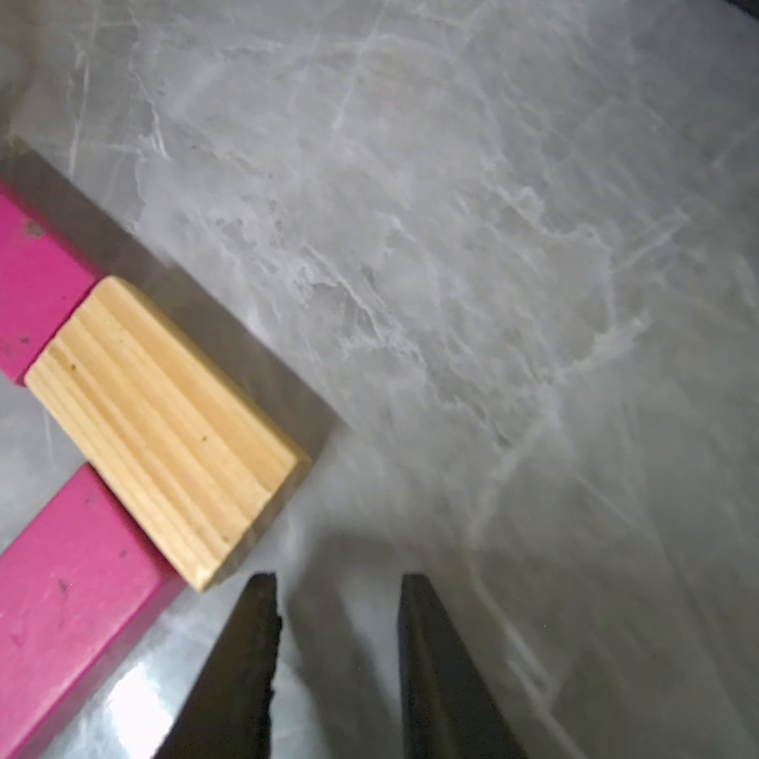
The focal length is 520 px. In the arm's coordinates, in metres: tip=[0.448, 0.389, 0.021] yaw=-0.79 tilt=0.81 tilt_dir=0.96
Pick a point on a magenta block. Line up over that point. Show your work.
Magenta block: pixel (4, 272)
Where the gripper would land: (348, 598)
Error right in the picture ≈ -0.079 m
Error up in the picture ≈ 0.064 m
Picture right, in the arm's axes = (cos(yaw), sin(yaw)) = (cos(-0.79), sin(-0.79)) = (0.704, -0.710)
Picture up, in the arm's axes = (-sin(yaw), cos(yaw)) = (0.710, 0.704)
Move = error right × picture right + error up × picture up = -0.079 × (0.704, -0.710) + 0.064 × (0.710, 0.704) = (-0.010, 0.101) m
Target = tip + move = (0.448, 0.389) + (-0.010, 0.101) = (0.438, 0.490) m
Distance to move = √((-0.010)² + 0.101²) = 0.101 m
Lined up already (within 0.02 m)? 0.101 ≥ 0.02, so no
